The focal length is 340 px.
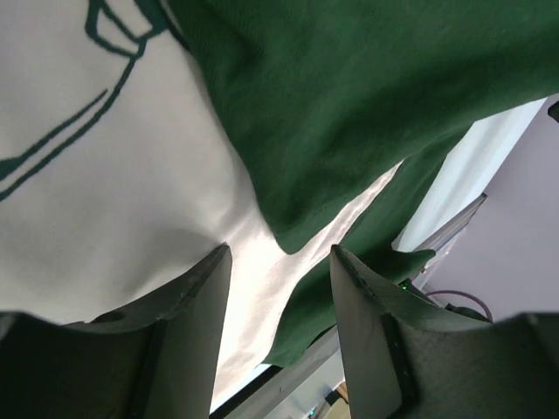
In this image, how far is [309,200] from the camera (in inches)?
5.91

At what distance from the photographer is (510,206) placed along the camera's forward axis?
2.097 ft

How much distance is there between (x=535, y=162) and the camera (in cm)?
57.9

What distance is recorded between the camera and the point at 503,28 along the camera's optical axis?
146 millimetres

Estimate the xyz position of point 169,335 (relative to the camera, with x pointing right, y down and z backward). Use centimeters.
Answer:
(-2.4, 2.6, -7.2)

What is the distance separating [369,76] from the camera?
0.130 meters

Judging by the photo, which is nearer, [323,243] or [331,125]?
[331,125]

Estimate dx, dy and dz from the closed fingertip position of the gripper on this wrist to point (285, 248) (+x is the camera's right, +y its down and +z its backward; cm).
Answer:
(0.3, 0.0, -1.6)

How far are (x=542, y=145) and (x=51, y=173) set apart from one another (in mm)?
693

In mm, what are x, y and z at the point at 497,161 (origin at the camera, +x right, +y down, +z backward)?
(332, -78, -523)

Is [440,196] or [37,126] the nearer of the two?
[37,126]

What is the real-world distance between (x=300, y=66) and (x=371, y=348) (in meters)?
0.082

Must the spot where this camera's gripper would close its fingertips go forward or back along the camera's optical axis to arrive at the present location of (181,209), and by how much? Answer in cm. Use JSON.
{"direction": "back", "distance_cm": 3.6}

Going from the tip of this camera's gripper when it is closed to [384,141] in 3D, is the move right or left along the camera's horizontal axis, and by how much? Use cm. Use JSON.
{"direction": "right", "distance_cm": 4.6}

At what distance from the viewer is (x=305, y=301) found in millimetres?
242

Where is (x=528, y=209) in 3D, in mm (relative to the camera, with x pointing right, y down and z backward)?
(450, -6, -617)

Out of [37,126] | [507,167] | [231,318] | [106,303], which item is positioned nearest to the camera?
[37,126]

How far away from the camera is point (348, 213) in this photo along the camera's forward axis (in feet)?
0.673

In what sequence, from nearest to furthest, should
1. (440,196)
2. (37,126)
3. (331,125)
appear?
1. (37,126)
2. (331,125)
3. (440,196)

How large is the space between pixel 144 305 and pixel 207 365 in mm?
37

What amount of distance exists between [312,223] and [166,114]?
0.299ft

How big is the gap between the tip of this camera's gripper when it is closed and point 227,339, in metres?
0.076

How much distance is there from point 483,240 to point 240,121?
742mm

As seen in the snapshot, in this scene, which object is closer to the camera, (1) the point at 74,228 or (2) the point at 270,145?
(1) the point at 74,228

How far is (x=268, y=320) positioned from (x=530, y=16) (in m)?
0.199

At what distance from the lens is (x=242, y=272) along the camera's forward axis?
165 millimetres

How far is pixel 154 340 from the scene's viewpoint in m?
0.064
